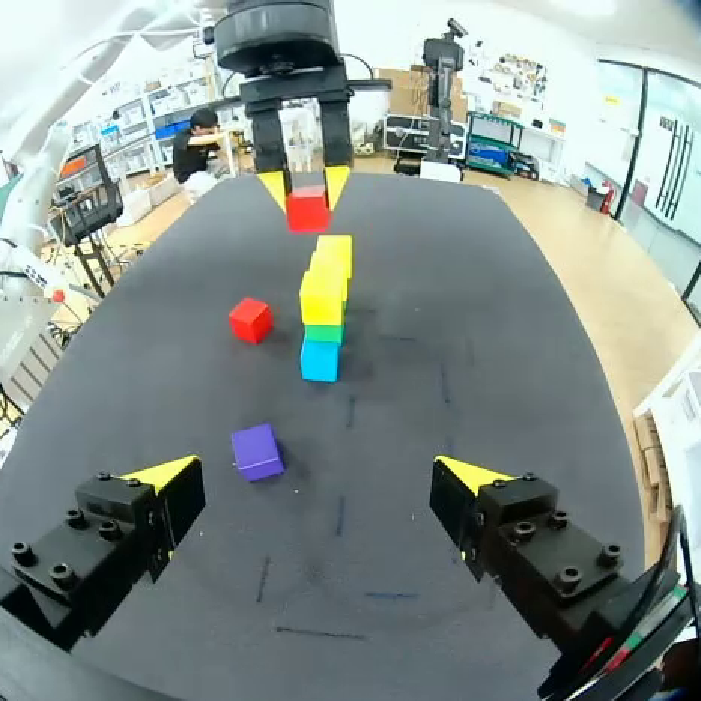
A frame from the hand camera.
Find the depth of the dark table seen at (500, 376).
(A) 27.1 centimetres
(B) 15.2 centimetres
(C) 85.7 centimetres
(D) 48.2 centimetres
(A)
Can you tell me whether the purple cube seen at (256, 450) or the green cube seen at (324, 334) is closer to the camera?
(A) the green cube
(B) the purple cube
(B)
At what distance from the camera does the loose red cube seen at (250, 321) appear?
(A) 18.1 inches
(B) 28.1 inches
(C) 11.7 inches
(C)
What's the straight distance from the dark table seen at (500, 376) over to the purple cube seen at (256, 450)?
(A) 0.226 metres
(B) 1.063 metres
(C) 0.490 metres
(A)
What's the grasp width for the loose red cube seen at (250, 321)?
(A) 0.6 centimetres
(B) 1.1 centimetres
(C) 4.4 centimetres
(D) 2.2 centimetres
(C)
